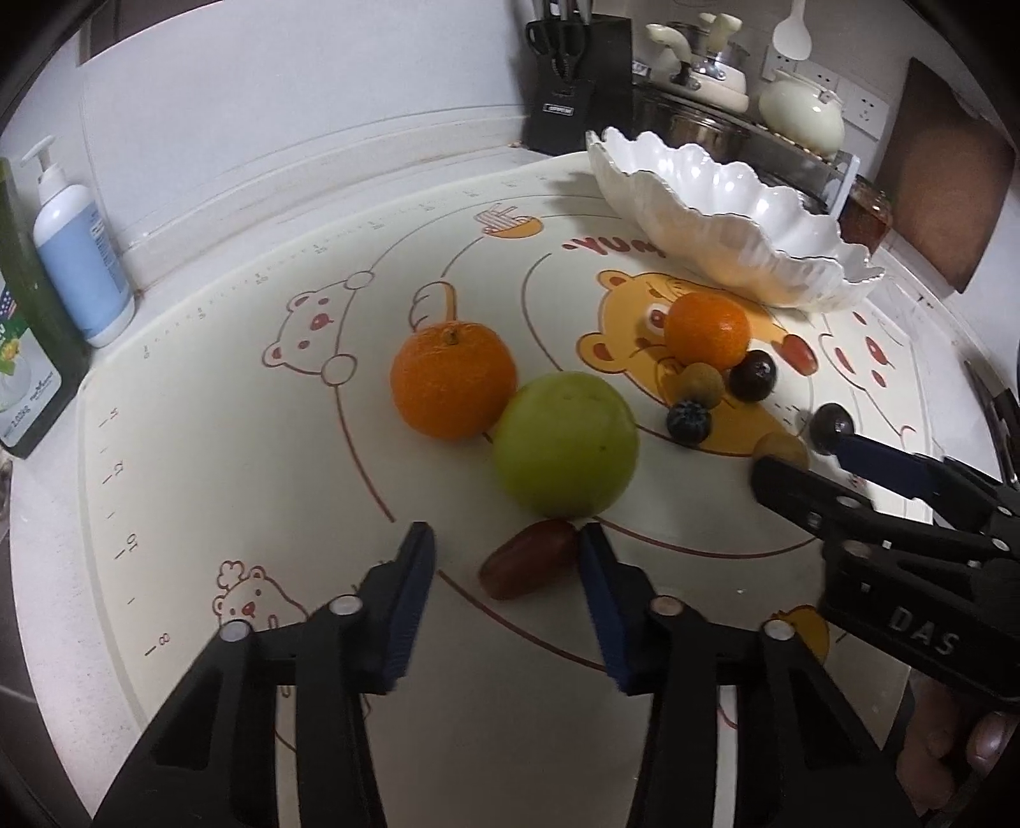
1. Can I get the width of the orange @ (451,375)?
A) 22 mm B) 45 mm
B) 45 mm
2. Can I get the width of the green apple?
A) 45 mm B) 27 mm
A) 45 mm
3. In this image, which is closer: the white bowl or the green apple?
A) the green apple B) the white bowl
A) the green apple
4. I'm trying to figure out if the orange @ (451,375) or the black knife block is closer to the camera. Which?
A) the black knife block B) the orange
B) the orange
